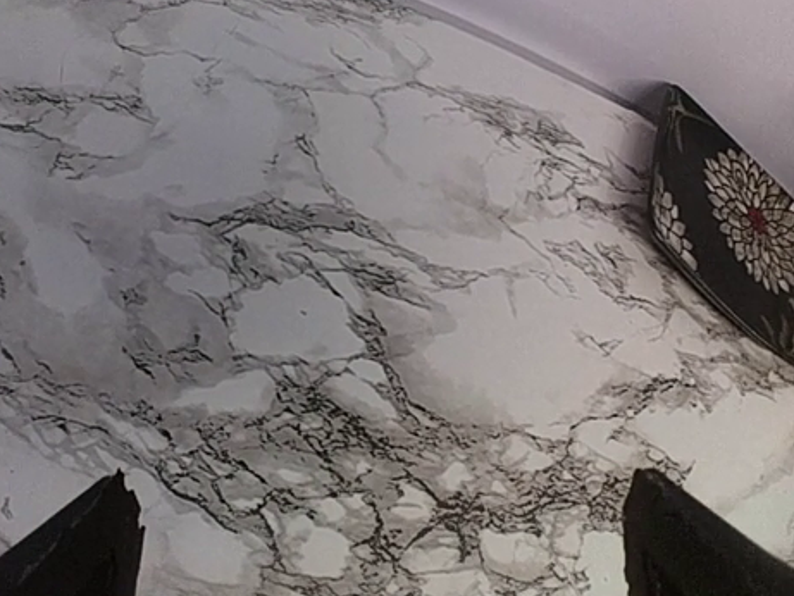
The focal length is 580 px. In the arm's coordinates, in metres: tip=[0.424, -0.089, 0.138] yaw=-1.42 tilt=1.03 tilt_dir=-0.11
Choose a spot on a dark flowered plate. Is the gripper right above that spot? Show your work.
Dark flowered plate: at (729, 226)
Where the gripper would land: (247, 521)
Error right in the picture ~ 0.353 m
Error up in the picture ~ 0.196 m
Picture right, in the arm's axes = (cos(yaw), sin(yaw)) = (cos(-1.42), sin(-1.42)) = (0.150, -0.989)
Picture up, in the arm's axes = (-sin(yaw), cos(yaw)) = (0.989, 0.150)
Move = error right * picture right + error up * picture up = 0.353 * (0.150, -0.989) + 0.196 * (0.989, 0.150) = (0.247, -0.320) m
Goal = tip + move = (0.424, -0.089) + (0.247, -0.320) = (0.671, -0.409) m
Distance to move = sqrt(0.247**2 + (-0.320)**2) = 0.404 m
Lined up (within 0.02 m)? 0.404 >= 0.02, so no
